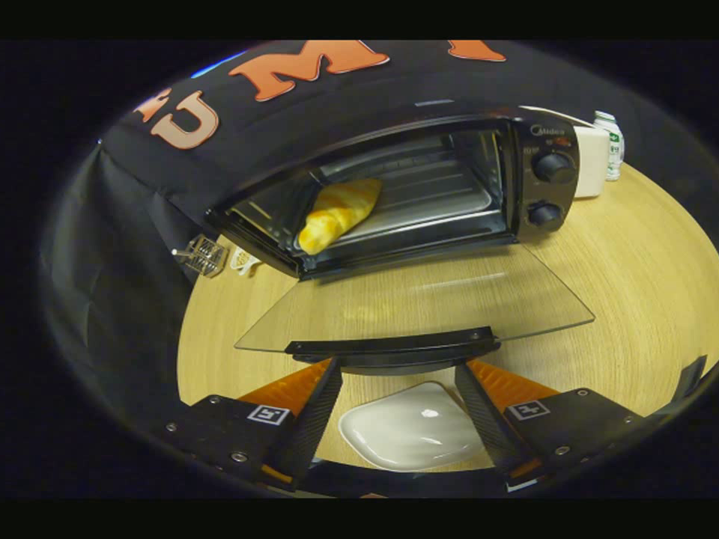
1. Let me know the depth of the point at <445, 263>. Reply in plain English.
In this image, the depth of the point at <445, 263> is roughly 28.5cm.
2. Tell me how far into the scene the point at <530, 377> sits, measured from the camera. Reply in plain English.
The camera's distance to the point at <530, 377> comes out to 16.5cm.
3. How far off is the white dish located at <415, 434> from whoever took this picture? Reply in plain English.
Relative to the camera, the white dish located at <415, 434> sits at a depth of 18.1cm.
